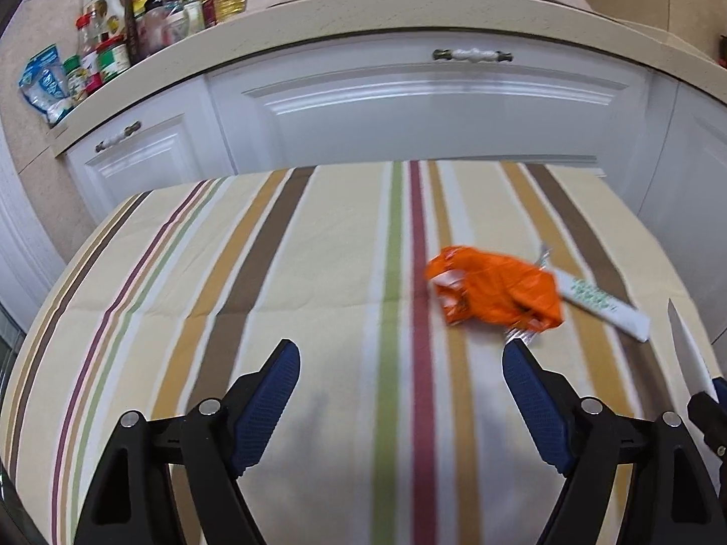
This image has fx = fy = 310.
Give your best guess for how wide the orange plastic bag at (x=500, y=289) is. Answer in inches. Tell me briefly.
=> To grasp the orange plastic bag at (x=500, y=289), the gripper must open about 1.4 inches.
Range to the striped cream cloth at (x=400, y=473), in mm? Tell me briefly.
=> Along the camera's viewing axis, the striped cream cloth at (x=400, y=473) is 128 millimetres out.
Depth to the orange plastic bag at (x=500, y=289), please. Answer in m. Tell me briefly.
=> In this image, the depth of the orange plastic bag at (x=500, y=289) is roughly 0.152 metres.
